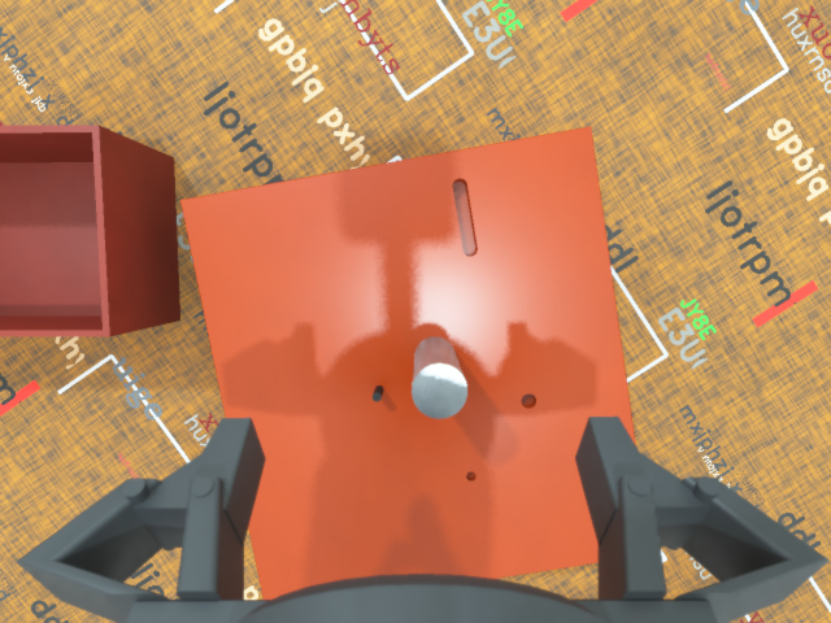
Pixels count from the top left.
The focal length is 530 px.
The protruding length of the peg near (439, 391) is 0.069 meters.
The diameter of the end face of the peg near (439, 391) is 0.019 meters.
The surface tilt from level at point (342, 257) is 0°.
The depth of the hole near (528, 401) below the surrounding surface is 0.006 meters.
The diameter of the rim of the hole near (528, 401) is 0.007 meters.
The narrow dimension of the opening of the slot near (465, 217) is 0.007 meters.
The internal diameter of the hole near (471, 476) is 0.005 meters.
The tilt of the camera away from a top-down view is 5°.
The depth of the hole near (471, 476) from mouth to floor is 0.004 meters.
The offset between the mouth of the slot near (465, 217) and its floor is 0.010 meters.
